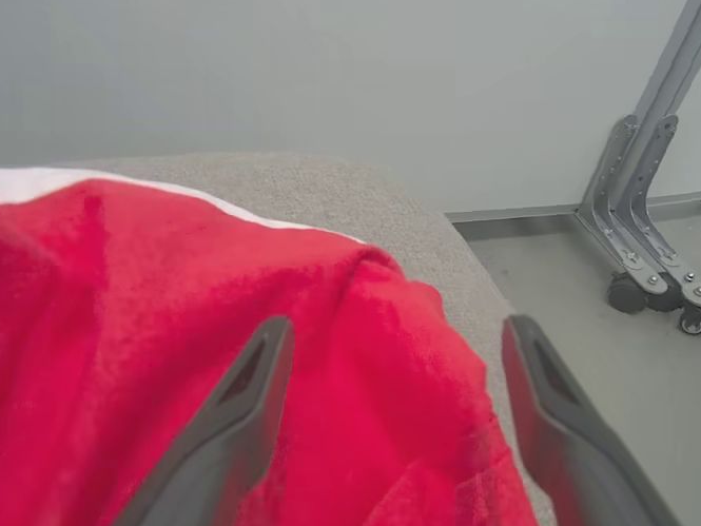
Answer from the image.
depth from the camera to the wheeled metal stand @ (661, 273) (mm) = 741
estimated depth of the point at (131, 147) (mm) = 627
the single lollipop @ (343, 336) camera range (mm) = Single lollipop not visible
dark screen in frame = N
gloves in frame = N
